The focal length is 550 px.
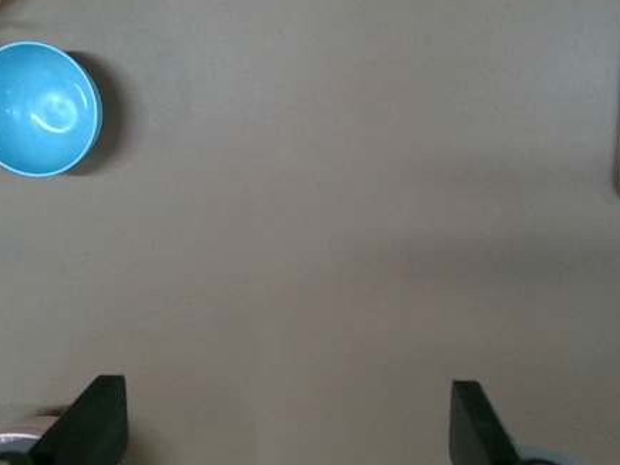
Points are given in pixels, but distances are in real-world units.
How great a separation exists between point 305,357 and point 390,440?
0.144 meters

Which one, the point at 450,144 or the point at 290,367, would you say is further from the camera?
the point at 290,367

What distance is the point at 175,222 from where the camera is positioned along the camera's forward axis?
624 millimetres

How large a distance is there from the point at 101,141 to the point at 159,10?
0.512 feet

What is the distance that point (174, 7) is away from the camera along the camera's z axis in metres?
0.575

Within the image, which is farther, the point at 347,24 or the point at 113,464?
the point at 347,24

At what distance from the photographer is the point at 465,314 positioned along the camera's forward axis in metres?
0.629

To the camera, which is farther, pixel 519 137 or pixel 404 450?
pixel 404 450

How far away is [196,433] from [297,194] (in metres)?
0.314

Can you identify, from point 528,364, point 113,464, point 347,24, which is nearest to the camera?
point 113,464

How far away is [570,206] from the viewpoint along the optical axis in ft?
1.960

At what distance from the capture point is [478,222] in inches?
23.86

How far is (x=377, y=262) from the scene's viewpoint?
0.621 metres

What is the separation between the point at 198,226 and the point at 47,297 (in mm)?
199

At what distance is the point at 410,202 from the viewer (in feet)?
1.986

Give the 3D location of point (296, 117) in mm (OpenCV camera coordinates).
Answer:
(-14, -125, 592)

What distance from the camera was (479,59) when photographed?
0.569 meters

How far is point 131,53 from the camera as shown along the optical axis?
587mm

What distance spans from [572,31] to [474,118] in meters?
0.135

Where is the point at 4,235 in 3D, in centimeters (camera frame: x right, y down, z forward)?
(-34.9, 0.3, 63.8)

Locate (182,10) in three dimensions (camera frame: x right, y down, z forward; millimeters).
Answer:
(-135, -236, 575)

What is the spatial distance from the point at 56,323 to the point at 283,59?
0.404m

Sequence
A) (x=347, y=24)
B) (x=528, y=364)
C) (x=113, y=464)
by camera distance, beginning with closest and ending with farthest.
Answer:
(x=113, y=464) < (x=347, y=24) < (x=528, y=364)
